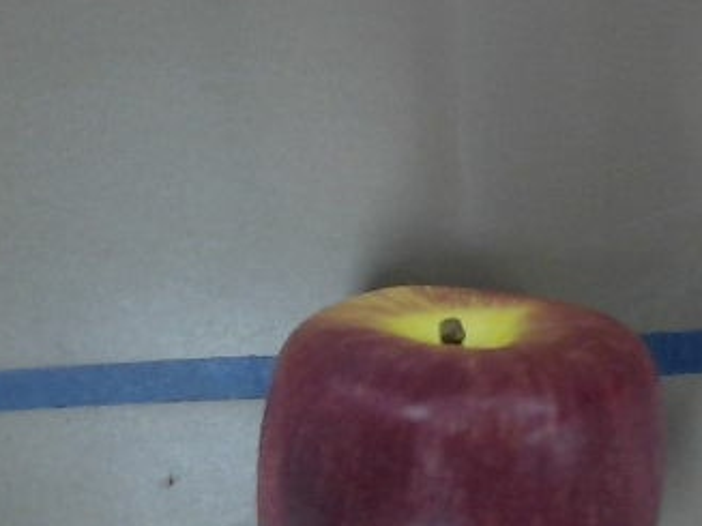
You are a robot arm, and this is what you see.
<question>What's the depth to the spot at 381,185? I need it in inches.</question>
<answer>8.1 inches</answer>
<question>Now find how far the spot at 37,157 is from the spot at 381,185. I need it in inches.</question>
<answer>2.9 inches</answer>
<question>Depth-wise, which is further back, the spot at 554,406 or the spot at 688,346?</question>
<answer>the spot at 688,346</answer>
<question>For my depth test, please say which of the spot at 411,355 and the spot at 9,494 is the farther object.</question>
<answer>the spot at 9,494</answer>
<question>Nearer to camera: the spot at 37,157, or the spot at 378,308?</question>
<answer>the spot at 378,308</answer>
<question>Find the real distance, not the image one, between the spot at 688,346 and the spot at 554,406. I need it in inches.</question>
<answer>2.7 inches</answer>
